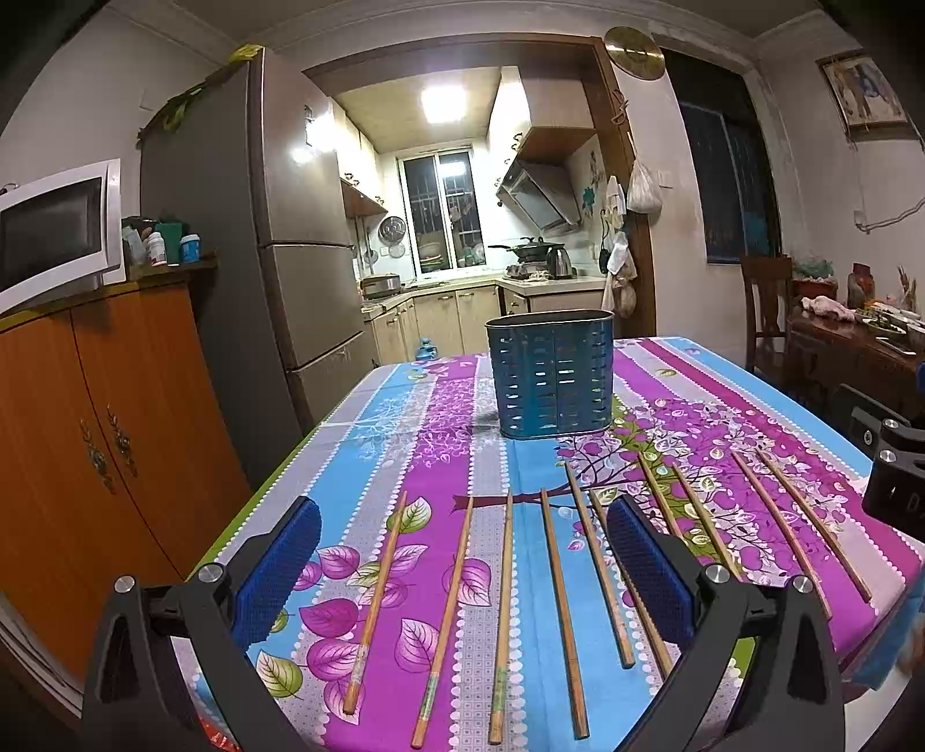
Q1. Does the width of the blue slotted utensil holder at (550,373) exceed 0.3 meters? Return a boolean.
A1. False

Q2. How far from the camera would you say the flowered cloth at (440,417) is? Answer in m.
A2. About 0.533 meters

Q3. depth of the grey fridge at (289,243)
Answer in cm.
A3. About 86.0 centimeters

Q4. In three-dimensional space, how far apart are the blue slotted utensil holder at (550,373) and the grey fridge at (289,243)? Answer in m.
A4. About 0.847 meters

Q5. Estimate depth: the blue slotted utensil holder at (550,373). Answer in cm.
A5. About 40.0 centimeters

